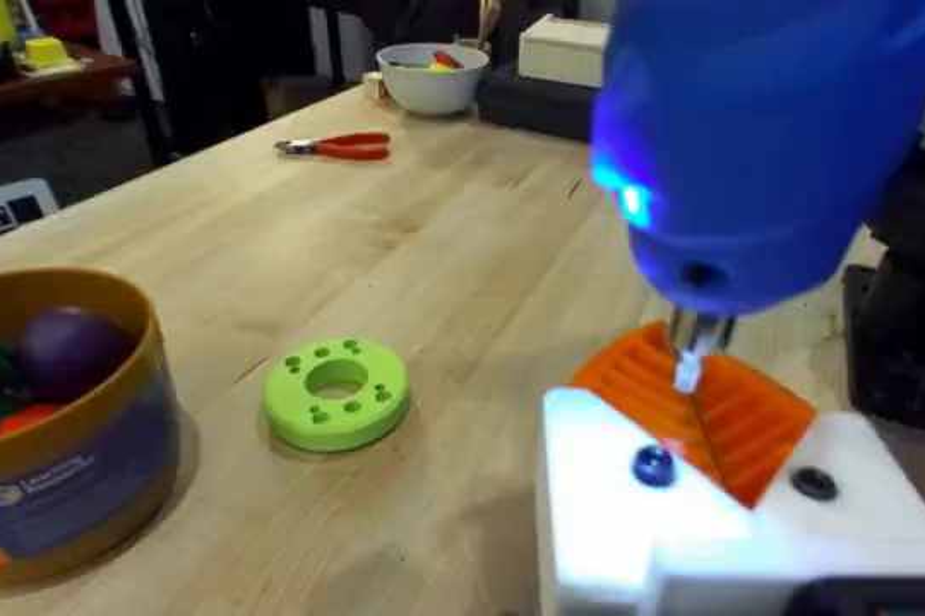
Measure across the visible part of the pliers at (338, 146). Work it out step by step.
Real span ≈ 13.1 cm
Opposite edges: (276, 146), (389, 146)
Span in pixels = 389 - 276 = 113 px
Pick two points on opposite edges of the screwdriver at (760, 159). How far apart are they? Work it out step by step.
Real span ≈ 4.0 cm
Opposite edges: (590, 159), (901, 159)
Span in pixels = 901 - 590 = 311 px
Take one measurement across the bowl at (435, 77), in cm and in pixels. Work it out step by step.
Real span ≈ 13.0 cm
Opposite edges: (382, 79), (480, 79)
Span in pixels = 480 - 382 = 98 px
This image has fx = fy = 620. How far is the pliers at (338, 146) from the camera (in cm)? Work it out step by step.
Depth = focal length × real span / span in pixels = 620 × 13.1 / 113 = 71.9 cm
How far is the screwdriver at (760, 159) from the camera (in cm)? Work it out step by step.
Depth = focal length × real span / span in pixels = 620 × 4.0 / 311 = 8.0 cm
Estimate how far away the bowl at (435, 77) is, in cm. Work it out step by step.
Depth = focal length × real span / span in pixels = 620 × 13.0 / 98 = 82.2 cm
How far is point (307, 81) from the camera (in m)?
2.412
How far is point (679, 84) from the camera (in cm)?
7.5
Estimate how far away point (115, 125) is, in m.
3.243
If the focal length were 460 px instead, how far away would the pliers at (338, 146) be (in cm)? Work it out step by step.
Depth = focal length × real span / span in pixels = 460 × 13.1 / 113 = 53.3 cm
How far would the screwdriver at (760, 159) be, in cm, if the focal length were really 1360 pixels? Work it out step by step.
Depth = focal length × real span / span in pixels = 1360 × 4.0 / 311 = 17.5 cm
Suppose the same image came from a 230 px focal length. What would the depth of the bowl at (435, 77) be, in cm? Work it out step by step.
Depth = focal length × real span / span in pixels = 230 × 13.0 / 98 = 30.5 cm
